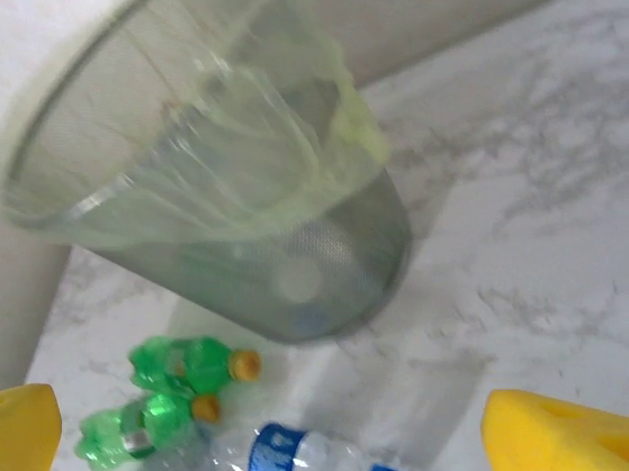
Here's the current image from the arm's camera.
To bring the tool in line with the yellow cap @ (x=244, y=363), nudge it left.
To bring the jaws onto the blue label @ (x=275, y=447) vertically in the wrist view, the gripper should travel twenty-two centimetres down.
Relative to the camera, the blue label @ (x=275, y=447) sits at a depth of thirty-five centimetres.
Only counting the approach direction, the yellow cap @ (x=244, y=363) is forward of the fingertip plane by twenty-seven centimetres.
